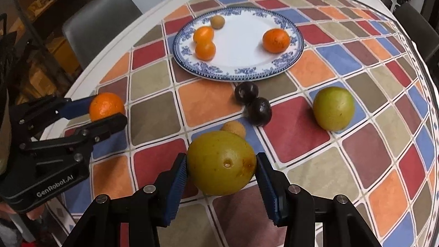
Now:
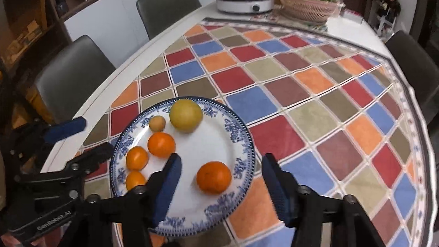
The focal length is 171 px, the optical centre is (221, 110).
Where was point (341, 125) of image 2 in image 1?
[357, 38]
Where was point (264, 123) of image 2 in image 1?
[302, 25]
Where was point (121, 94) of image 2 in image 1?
[172, 13]
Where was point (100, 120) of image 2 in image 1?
[151, 30]
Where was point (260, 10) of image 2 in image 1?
out of view
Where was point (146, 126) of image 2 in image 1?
[206, 23]
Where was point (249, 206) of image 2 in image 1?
[304, 66]
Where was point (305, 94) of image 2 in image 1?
[328, 18]
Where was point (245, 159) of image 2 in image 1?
[294, 37]
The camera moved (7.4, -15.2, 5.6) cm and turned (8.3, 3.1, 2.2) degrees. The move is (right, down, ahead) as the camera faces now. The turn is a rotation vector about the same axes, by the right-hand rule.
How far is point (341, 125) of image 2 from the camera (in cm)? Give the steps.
In image 1: (357, 38)
Lens distortion: too large to triangulate
Depth: about 23.7 cm
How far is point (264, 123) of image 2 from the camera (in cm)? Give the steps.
In image 1: (302, 25)
Lens distortion: too large to triangulate
Depth: about 25.9 cm
